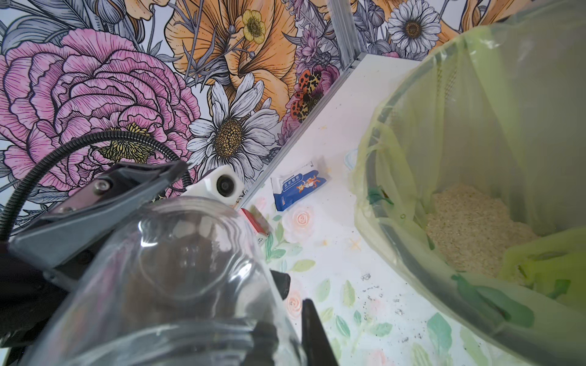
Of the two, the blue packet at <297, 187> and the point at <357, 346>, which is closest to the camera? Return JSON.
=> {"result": "point at <357, 346>"}
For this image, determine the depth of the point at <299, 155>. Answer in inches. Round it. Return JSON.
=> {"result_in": 23}
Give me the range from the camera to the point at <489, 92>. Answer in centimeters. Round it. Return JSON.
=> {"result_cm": 19}
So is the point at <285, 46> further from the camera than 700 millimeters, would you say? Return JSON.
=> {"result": false}
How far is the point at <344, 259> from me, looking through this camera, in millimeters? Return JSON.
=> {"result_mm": 412}
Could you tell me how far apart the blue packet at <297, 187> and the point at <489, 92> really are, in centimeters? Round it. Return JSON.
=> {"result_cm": 36}
